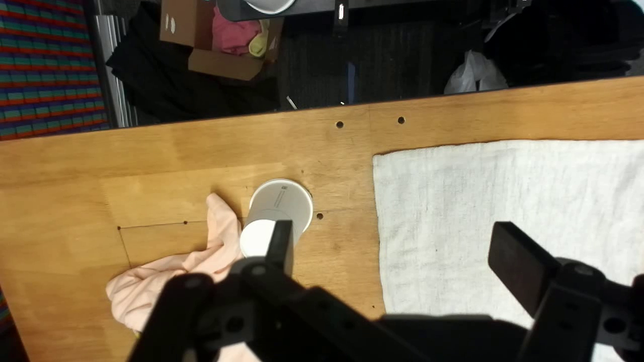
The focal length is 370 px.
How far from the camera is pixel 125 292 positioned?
548mm

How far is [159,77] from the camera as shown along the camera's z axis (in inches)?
50.33

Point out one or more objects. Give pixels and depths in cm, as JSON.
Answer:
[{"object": "cup", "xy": [289, 198], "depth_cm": 48.4}, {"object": "open cardboard box", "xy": [224, 63], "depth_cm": 120.1}, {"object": "white cloth", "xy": [453, 211], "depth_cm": 51.4}]

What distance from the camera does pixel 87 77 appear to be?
1.224 m

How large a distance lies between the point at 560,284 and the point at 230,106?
1347 millimetres

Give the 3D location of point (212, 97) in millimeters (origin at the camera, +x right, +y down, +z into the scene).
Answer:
(-390, -303, 1303)

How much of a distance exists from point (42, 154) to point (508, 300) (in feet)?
2.337

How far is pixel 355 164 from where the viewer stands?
0.510 meters

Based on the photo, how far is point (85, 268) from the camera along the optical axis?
0.587 m

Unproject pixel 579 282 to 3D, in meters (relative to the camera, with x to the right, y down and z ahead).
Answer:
(0.075, 0.029, 0.109)

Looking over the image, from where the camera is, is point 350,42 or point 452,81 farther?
point 350,42

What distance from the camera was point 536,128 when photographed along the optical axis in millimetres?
476

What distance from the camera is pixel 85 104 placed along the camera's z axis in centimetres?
121.2

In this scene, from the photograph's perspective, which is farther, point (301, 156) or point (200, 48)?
point (200, 48)

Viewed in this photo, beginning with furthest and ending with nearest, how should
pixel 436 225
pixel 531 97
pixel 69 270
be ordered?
pixel 69 270 → pixel 436 225 → pixel 531 97

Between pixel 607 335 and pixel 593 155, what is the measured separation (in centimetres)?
45.7

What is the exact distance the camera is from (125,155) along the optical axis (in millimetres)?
528

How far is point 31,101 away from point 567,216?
1266 mm
